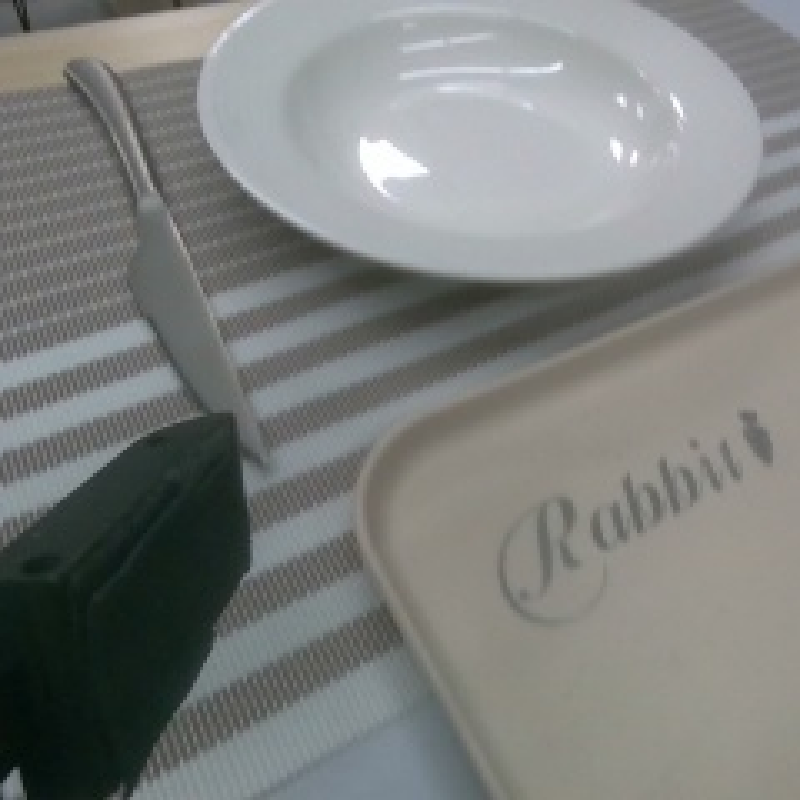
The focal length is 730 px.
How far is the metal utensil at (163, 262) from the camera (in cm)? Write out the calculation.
Real size ~ 2.1 cm
Edges: (126, 278), (188, 253)
Size in the image = sqrt((188 - 126)**2 + (278 - 253)**2) = 67 px
Depth = focal length * real size / size in the image = 730 * 2.1 / 67 = 22.9 cm
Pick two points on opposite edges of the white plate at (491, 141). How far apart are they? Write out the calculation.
Real size ~ 19.6 cm
Edges: (208, 141), (761, 141)
Size in the image = 761 - 208 = 553 px
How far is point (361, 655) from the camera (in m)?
0.18
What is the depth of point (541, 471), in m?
0.21
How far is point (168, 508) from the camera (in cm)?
7.2
